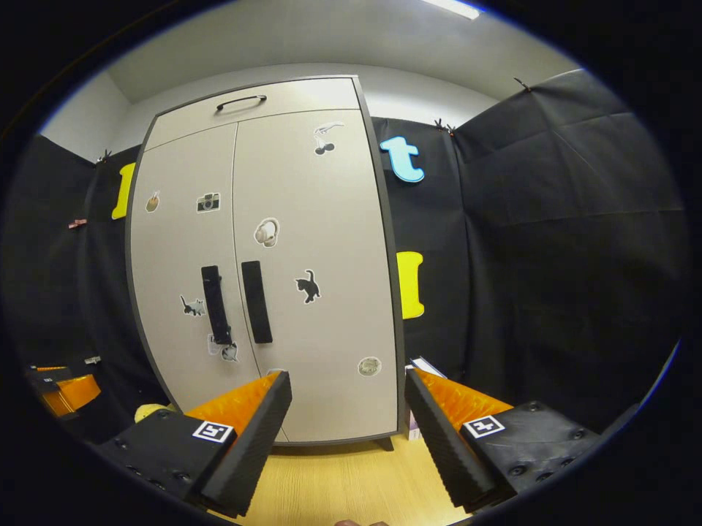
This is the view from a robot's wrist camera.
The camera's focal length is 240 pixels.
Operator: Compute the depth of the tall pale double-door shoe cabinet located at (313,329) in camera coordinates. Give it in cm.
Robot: 36.2
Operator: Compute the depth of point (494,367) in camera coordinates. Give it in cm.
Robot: 82.8
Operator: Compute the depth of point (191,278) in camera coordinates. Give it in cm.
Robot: 33.7
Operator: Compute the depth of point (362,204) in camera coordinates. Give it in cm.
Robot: 37.1
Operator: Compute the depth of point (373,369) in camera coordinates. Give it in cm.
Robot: 37.5
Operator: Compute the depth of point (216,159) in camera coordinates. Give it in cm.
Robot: 33.9
